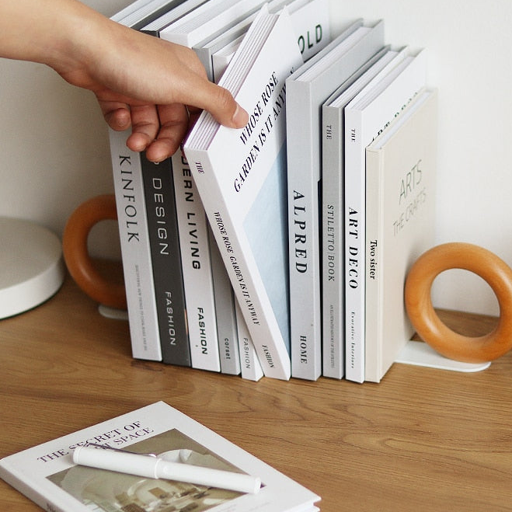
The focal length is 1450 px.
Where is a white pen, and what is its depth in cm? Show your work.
Pixel: (162, 469)
Edges: (72, 454), (260, 485)
Size in the image = √((260 − 72)² + (485 − 454)²) = 191 px
True size ≈ 12.9 cm
Depth = focal length × true size ÷ size in the image = 1450 × 12.9 ÷ 191 = 97.9 cm
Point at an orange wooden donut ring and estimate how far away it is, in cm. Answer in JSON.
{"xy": [487, 273], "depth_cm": 110.7}
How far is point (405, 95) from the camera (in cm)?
112.7
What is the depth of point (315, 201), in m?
1.077
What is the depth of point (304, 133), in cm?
105.3
